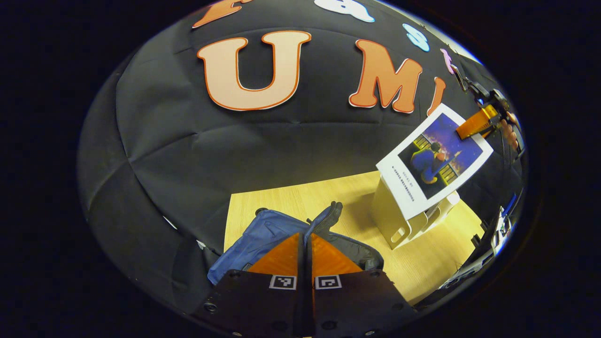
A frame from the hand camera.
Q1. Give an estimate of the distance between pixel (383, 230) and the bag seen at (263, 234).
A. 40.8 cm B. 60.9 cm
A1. A

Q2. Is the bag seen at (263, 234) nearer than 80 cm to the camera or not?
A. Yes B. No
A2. A

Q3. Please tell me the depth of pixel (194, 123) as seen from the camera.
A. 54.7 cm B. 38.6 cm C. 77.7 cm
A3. B

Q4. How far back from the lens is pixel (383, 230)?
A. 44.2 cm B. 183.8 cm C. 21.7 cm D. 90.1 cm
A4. A

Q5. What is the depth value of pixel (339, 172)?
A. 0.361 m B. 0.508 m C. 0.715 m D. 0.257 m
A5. C

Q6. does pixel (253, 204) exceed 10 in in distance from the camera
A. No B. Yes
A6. B

